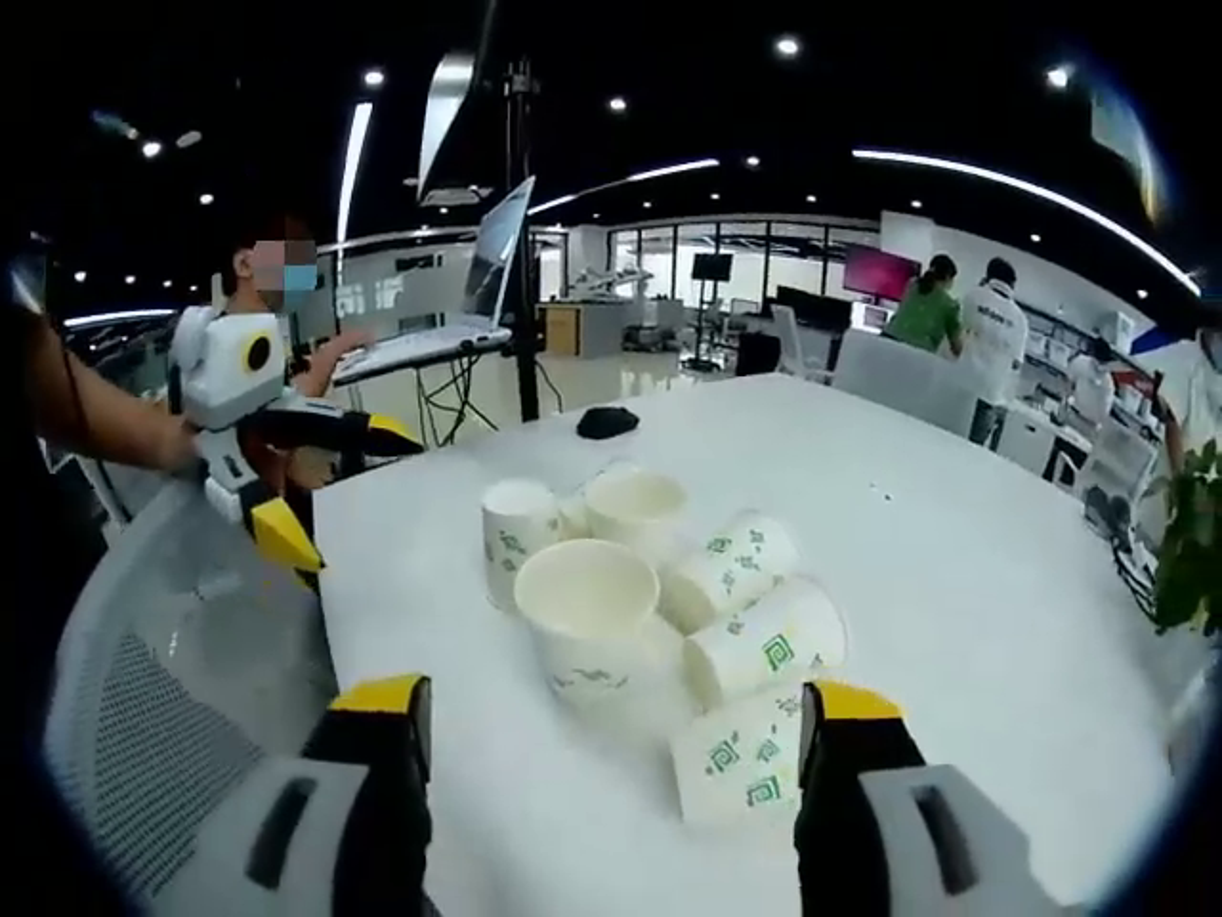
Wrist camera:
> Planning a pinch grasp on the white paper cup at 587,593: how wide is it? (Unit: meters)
0.065 meters.
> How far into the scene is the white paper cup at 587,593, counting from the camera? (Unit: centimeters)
20.8 centimeters.
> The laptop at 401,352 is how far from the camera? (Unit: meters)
0.526 meters.
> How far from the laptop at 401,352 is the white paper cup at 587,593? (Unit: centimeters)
51.8 centimeters.
